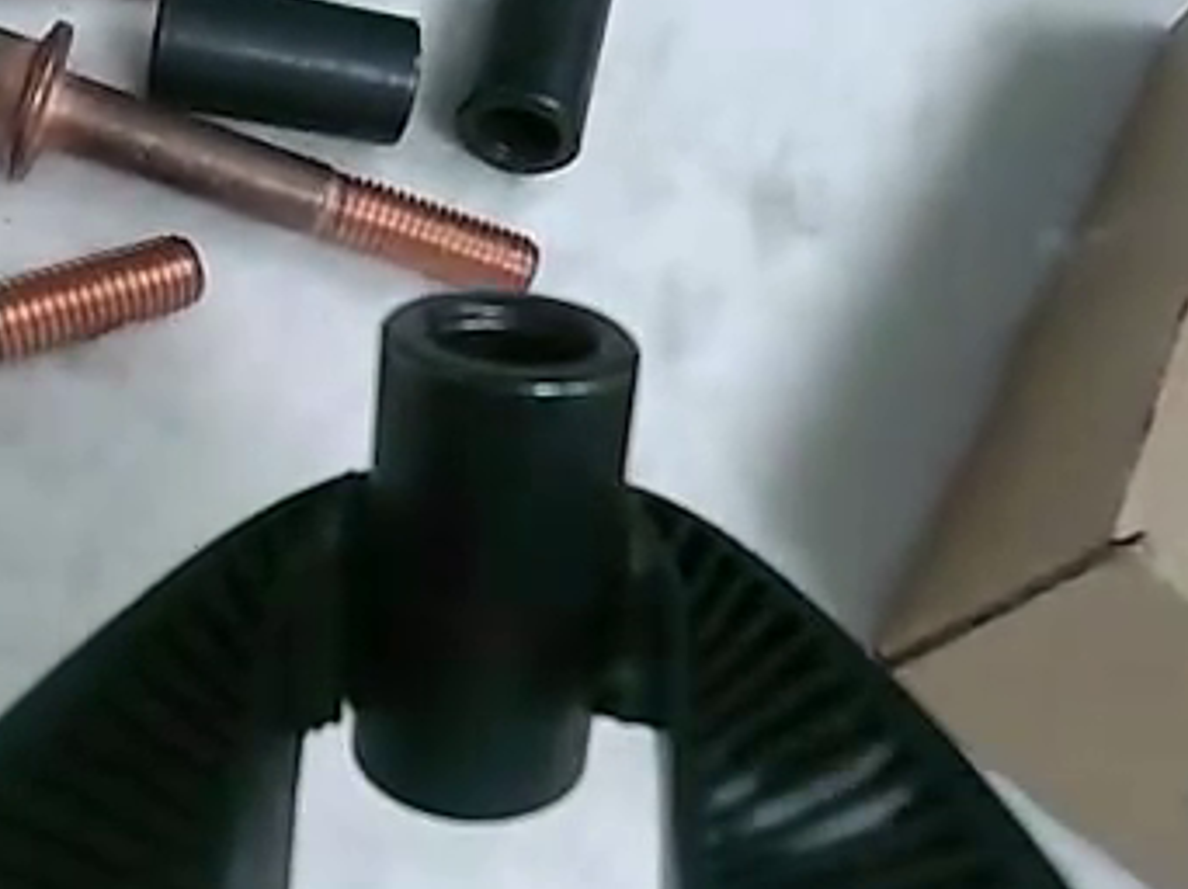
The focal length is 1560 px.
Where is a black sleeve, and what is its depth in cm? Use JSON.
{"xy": [491, 536], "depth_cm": 11.5}
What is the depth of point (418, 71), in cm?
20.5
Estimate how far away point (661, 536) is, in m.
0.125
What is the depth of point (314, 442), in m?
0.191
